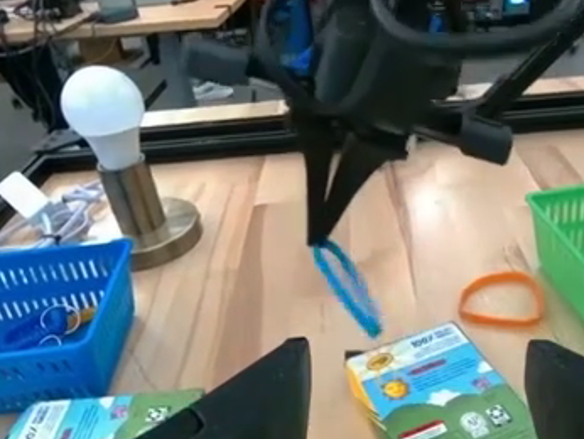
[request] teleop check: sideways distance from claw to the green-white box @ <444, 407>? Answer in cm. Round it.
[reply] 3cm right to line up with the green-white box @ <444, 407>.
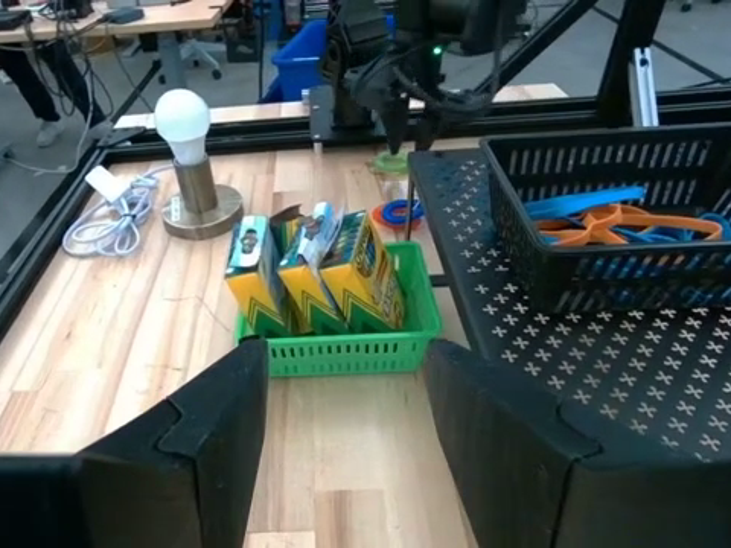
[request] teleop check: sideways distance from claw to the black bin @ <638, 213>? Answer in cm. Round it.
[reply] 18cm right to line up with the black bin @ <638, 213>.
